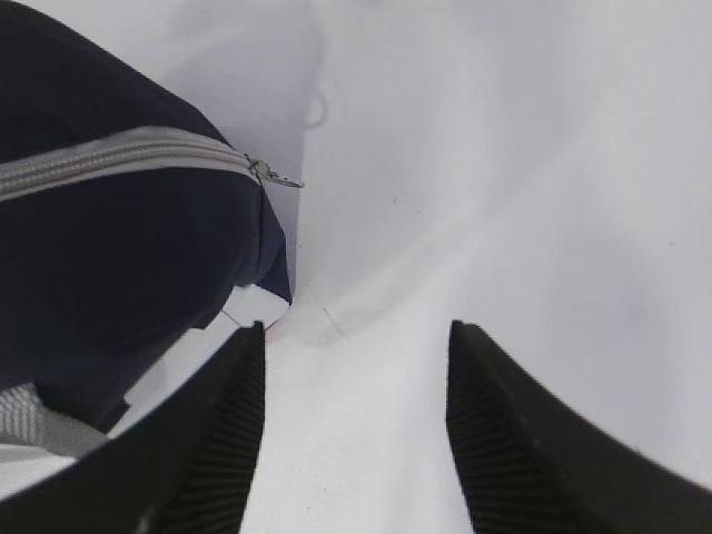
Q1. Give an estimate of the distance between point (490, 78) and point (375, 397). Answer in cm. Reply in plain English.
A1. The 3D distance between point (490, 78) and point (375, 397) comes to 21.2 centimetres.

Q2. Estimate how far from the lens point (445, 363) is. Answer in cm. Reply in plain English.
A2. The distance from the camera to point (445, 363) is 34.1 centimetres.

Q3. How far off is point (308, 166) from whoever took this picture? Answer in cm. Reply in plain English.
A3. Along the camera's viewing axis, point (308, 166) is 35.3 centimetres out.

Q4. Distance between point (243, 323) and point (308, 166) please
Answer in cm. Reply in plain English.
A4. The 3D distance between point (243, 323) and point (308, 166) comes to 10.8 centimetres.

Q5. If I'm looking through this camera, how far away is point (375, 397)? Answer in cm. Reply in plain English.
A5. Point (375, 397) has a depth from the camera of 34.5 centimetres.

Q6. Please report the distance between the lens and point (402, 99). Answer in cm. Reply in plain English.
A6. The distance from the camera to point (402, 99) is 34.7 centimetres.

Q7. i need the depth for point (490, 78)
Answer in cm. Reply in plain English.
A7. Seen from the camera, point (490, 78) lies at a depth of 34.1 centimetres.

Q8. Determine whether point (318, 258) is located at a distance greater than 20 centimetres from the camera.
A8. Yes.

